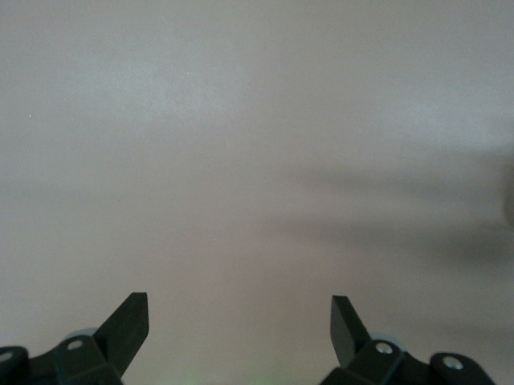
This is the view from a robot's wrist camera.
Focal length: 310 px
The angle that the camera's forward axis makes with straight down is 10°.
